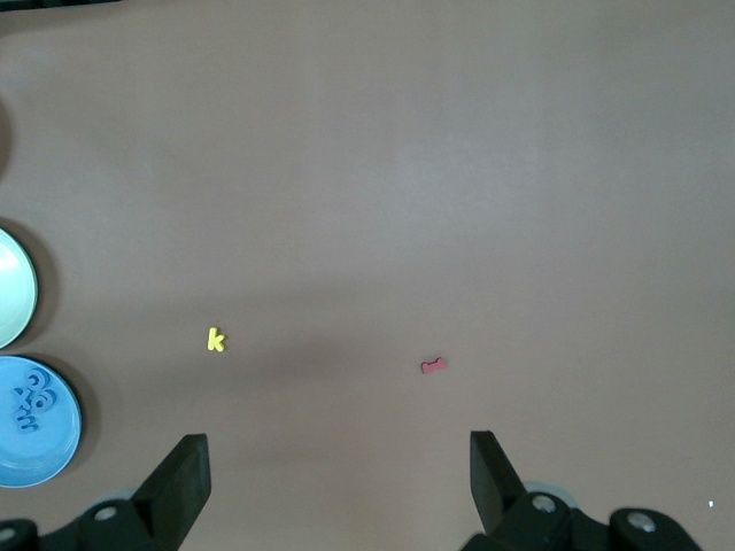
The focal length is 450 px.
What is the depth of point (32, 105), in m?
0.617
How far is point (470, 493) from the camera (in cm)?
67.0
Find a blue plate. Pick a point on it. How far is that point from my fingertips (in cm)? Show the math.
Where the fingertips would meet: at (340, 439), depth ≈ 16.4 cm
Blue plate: at (39, 406), depth ≈ 65.8 cm
Ahead = object depth - fingertip depth = 65.8 - 16.4 = 49.4 cm
Right of the fingertips ≈ -48.3 cm
Down from the fingertips ≈ 13.4 cm
Distance = √(ahead² + right² + down²) = √(49.4² + (-48.3)² + 13.4²) = 70.4 cm
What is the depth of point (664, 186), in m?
0.619
